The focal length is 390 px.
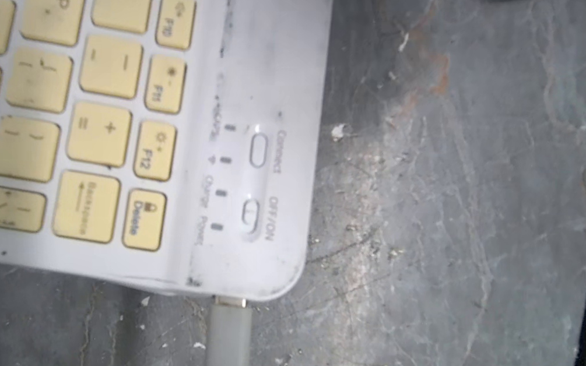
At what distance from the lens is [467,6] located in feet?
0.567

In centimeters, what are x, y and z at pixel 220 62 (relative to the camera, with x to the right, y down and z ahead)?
(-2.0, -2.9, 10.3)

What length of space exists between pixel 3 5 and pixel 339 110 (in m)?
0.113

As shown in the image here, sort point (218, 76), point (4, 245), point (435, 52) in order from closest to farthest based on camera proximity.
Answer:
point (4, 245)
point (218, 76)
point (435, 52)

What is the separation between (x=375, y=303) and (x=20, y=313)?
139 millimetres

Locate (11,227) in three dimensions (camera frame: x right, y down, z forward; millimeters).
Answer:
(-67, 9, 81)

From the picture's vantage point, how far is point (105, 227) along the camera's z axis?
86 millimetres

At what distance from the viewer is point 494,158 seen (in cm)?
17.5

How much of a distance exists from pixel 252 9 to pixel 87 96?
4.8 centimetres

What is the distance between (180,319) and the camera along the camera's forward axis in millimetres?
142

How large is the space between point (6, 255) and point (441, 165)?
153mm

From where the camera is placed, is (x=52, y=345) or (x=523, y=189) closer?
(x=52, y=345)

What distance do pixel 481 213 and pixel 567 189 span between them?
3.6 cm

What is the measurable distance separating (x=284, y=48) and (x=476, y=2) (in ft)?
0.330

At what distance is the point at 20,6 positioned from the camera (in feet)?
0.303

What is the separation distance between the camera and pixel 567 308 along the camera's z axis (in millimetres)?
182

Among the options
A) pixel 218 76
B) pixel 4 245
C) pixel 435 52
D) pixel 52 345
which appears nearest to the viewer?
pixel 4 245

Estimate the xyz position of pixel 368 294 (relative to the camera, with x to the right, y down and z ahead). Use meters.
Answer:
(0.029, 0.043, 0.161)

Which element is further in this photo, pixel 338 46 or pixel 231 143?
pixel 338 46

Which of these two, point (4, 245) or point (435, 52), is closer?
point (4, 245)

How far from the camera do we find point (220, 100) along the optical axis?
0.330 feet

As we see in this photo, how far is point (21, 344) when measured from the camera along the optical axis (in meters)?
0.127

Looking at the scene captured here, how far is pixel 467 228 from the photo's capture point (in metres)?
0.172
